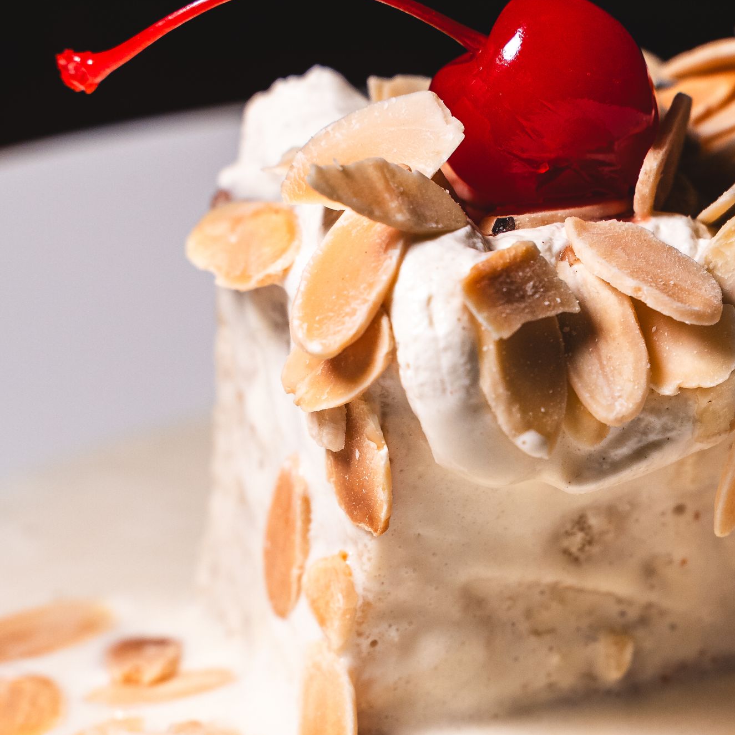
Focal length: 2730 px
Question: Depth reading at the red cherry stem at pixel (110, 60) (millimeters)? Return JSON.
Answer: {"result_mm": 262}

Question: Estimate the true distance between the spot at (576, 207) and the red cherry stem at pixel (110, 60). I need it in millimeters. Return JSON.
Answer: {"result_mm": 47}

Question: Find the distance between the maraschino cherry at pixel (498, 90) and the cake with cream at pixel (552, 368). I need it in millimeters. Return JSON.
Answer: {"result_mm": 29}

